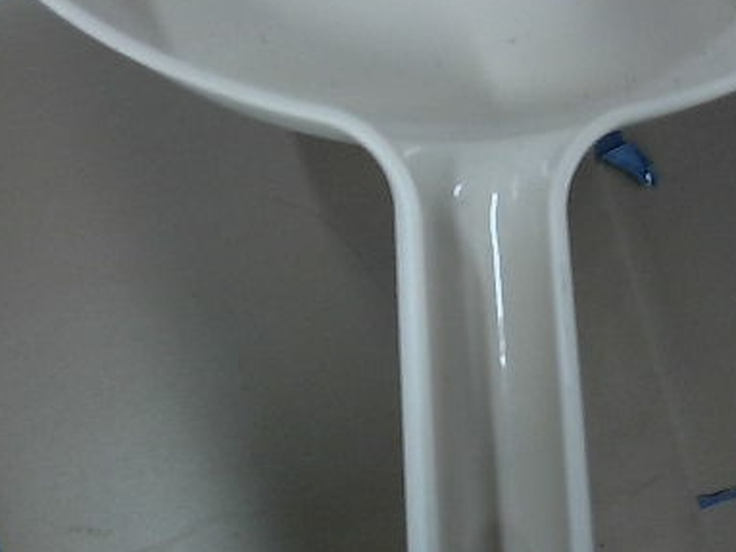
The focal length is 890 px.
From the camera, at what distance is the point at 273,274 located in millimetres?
309

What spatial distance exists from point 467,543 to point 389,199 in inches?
7.00

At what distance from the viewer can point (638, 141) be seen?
303 millimetres

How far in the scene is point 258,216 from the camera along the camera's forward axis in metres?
0.310

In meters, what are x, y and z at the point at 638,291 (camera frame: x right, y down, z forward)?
(0.094, 0.005, 0.303)

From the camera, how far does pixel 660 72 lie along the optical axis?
21.2cm

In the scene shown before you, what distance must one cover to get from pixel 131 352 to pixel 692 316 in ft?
0.637

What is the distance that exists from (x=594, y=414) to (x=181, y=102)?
0.178m

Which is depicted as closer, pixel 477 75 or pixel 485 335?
pixel 485 335

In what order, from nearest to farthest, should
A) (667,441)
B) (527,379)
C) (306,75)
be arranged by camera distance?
(527,379)
(306,75)
(667,441)

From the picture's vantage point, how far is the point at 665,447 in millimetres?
303

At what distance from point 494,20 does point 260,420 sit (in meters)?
0.158

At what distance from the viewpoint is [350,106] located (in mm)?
216

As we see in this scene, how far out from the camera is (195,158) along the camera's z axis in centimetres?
31.0

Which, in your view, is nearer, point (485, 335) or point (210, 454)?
point (485, 335)

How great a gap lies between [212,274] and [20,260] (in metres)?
0.065

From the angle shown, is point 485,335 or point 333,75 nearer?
point 485,335

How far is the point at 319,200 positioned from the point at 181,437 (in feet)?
0.310

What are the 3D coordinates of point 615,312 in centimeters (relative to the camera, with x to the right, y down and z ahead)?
(8.6, 1.3, 30.4)

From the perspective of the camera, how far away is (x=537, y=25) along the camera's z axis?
22.4 centimetres

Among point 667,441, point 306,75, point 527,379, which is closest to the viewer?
point 527,379

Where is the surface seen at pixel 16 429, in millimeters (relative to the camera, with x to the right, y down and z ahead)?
(-120, 53, 314)

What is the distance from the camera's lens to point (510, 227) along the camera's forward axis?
152 mm
